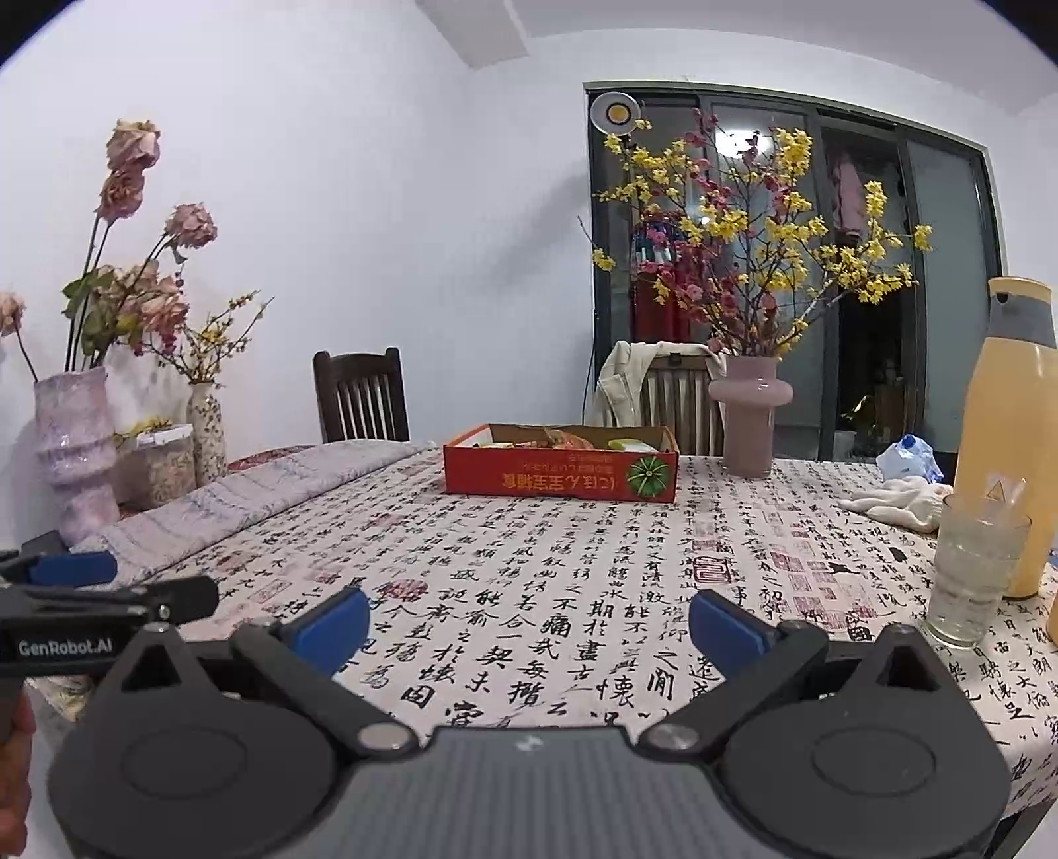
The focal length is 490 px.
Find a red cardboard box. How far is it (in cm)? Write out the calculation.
Pixel: (600, 475)
Edges: (443, 456), (677, 465)
Apparent size = sqrt((677 - 443)^2 + (465 - 456)^2) = 234 px
Actual size ≈ 32.1 cm
Distance from the camera = focal length * actual size / apparent size = 490 * 32.1 / 234 = 67.2 cm
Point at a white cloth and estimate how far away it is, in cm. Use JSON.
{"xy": [909, 502], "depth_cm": 50.1}
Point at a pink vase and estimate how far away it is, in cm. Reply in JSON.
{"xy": [751, 392], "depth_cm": 71.8}
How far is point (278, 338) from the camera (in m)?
1.03
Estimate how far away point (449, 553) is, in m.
0.49
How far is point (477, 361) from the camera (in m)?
2.22
